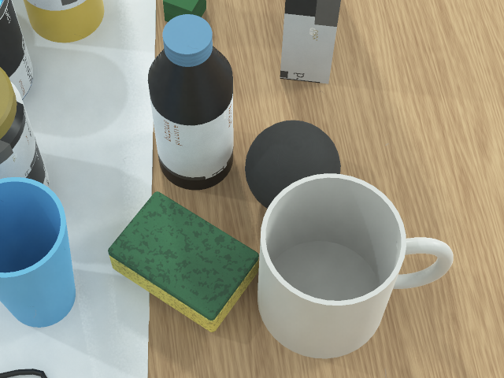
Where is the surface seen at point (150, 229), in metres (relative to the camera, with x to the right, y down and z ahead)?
(-0.069, 0.027, 0.662)

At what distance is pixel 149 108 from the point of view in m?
0.742

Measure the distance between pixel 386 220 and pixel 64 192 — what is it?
0.238m

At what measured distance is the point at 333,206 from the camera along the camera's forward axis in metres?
0.643

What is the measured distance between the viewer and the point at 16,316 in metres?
0.642

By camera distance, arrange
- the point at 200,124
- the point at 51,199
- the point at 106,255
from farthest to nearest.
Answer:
the point at 106,255 → the point at 200,124 → the point at 51,199

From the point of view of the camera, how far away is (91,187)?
709mm

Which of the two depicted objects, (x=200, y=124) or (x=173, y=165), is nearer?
(x=200, y=124)

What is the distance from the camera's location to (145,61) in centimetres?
76.2

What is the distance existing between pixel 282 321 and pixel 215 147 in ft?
0.423

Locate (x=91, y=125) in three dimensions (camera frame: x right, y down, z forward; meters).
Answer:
(-0.120, -0.047, 0.734)

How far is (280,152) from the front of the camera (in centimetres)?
65.3

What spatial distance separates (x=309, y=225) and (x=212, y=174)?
0.271 ft

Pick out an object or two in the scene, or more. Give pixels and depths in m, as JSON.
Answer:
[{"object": "sponge", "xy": [184, 261], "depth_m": 0.651}, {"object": "ball", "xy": [287, 157], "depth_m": 0.651}]

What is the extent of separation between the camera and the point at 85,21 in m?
0.757

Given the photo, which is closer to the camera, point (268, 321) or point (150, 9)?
point (268, 321)

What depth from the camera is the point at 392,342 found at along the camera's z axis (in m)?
0.660

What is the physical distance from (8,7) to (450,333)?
0.374m
